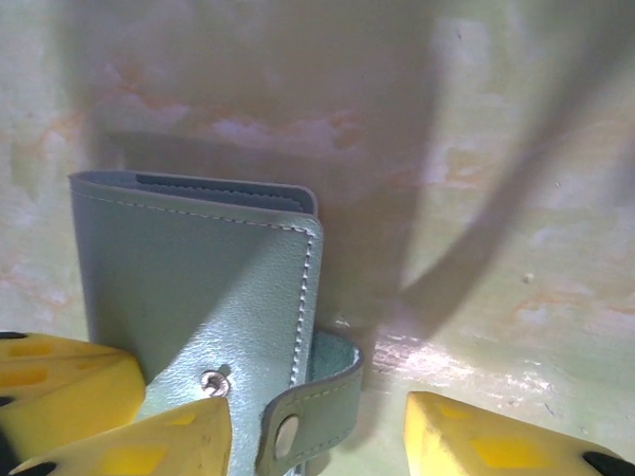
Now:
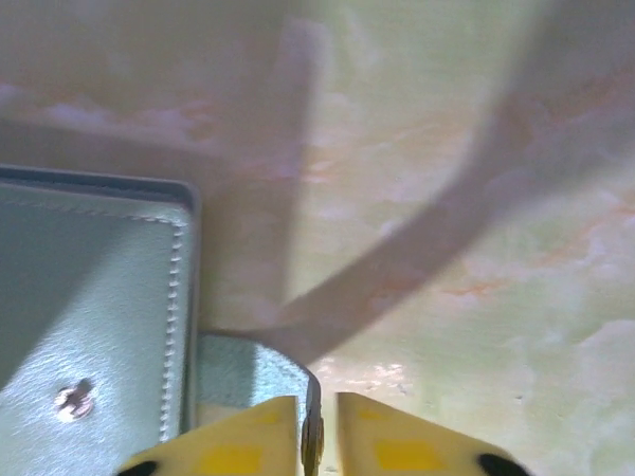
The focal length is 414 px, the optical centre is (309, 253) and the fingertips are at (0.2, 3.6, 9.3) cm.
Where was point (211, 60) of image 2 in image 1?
[360, 69]
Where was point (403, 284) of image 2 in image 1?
[559, 297]
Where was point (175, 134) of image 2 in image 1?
[321, 143]
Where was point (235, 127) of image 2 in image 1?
[381, 133]
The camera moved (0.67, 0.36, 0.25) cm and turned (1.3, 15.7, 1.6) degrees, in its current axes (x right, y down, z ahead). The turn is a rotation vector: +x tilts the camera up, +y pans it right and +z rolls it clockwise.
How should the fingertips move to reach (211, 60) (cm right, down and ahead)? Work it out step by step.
Same point in image 1: (360, 69)
Lens distortion: small
Corrected for the turn = (360, 69) rotated by (-1.3, -15.7, -1.6) degrees = (241, 79)
Disparity in x = 241 - 211 = 30 px
Pixels from centre = 241 - 309 = -68 px
Depth = (focal length × move right - pixels from centre × move ahead) / disparity = (414 × 0.67 - (-68) × 0.25) / 30 = (277.38 - (-17)) / 30 = 294.38 / 30 = 9.8 cm
Right of the camera = (x - centre x) × depth / focal length = (211 - 309) × 9.8 / 414 = -2.3 cm
Down from the camera = (y - centre y) × depth / focal length = (60 - 253) × 9.8 / 414 = -4.6 cm
From the fingertips = (right, down, depth) - fingertips = (-2.3, -4.6, 9.8) - (0.2, 3.6, 9.3) = (-2.5, -8.2, 0.5) cm
Between the fingers? no
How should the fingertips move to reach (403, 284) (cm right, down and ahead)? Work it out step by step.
Same point in image 1: (559, 297)
Lens distortion: small, but there's too little parallax to triangulate reliably
Depth by eye ≈ 10.9 cm
Right of the camera = (x - centre x) × depth / focal length = (403 - 309) × 10.9 / 414 = 2.5 cm
Down from the camera = (y - centre y) × depth / focal length = (284 - 253) × 10.9 / 414 = 0.8 cm
From the fingertips = (right, down, depth) - fingertips = (2.5, 0.8, 10.9) - (0.2, 3.6, 9.3) = (2.3, -2.8, 1.6) cm
Between the fingers? no
